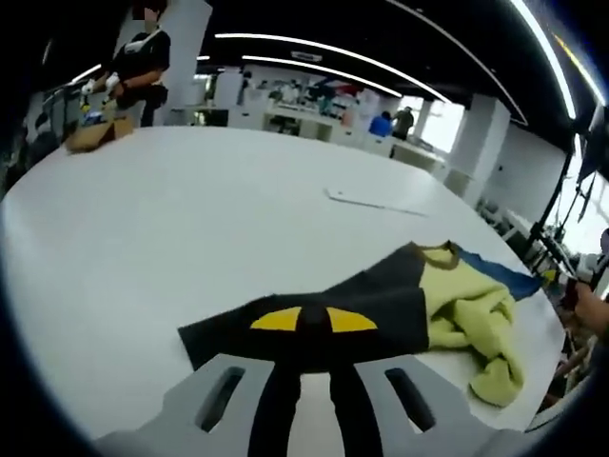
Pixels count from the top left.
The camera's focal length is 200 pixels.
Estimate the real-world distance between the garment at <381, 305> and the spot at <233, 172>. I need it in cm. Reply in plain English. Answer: The distance separating the garment at <381, 305> and the spot at <233, 172> is roughly 39.9 cm.
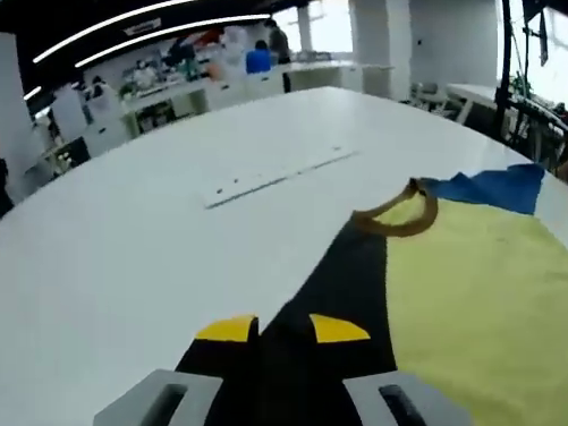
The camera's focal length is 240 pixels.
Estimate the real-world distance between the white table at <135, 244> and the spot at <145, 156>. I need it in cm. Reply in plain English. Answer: The distance separating the white table at <135, 244> and the spot at <145, 156> is roughly 37.1 cm.
